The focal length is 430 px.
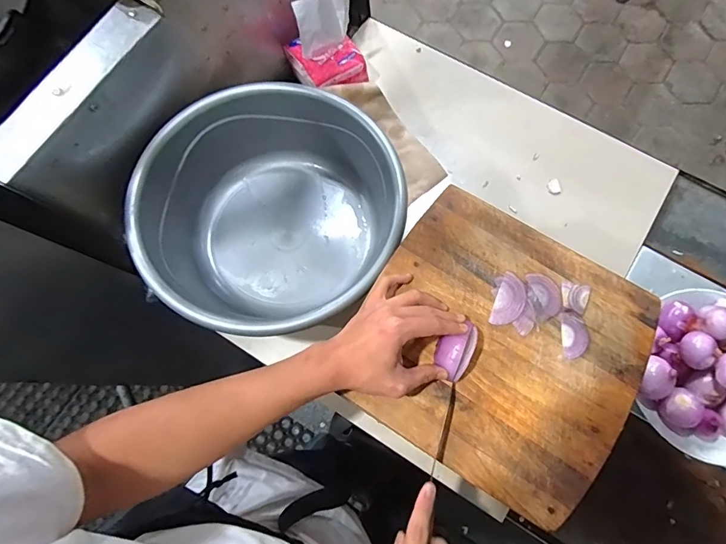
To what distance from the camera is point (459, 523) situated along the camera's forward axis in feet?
4.17

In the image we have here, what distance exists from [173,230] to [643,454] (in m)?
0.70

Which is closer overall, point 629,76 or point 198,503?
point 198,503

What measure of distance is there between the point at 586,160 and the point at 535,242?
265mm

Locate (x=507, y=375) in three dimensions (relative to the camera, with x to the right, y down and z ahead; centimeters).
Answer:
(15.9, 11.4, 45.5)

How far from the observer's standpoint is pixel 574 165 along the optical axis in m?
0.66

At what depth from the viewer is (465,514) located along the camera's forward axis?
1.28 m

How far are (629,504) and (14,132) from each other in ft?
2.81

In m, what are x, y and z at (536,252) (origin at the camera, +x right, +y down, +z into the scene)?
(0.206, -0.023, 0.487)

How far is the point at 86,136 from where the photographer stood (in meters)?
0.53

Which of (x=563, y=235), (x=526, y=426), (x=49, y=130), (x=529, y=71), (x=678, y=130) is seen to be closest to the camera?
(x=526, y=426)

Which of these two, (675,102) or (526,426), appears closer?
(526,426)

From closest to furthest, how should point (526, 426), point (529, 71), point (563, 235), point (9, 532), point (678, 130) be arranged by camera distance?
1. point (9, 532)
2. point (526, 426)
3. point (563, 235)
4. point (678, 130)
5. point (529, 71)

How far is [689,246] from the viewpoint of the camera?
0.62 meters

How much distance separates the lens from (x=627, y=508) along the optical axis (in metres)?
0.53

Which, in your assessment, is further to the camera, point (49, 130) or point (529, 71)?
point (529, 71)

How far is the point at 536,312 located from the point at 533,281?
3.5cm

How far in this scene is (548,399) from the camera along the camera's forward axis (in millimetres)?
444

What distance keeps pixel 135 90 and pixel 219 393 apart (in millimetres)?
396

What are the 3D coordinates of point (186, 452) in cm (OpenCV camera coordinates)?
(-14.6, 15.1, 37.6)

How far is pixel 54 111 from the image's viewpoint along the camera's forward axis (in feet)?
1.65

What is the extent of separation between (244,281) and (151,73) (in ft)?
0.94

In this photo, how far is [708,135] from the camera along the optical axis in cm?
158.5
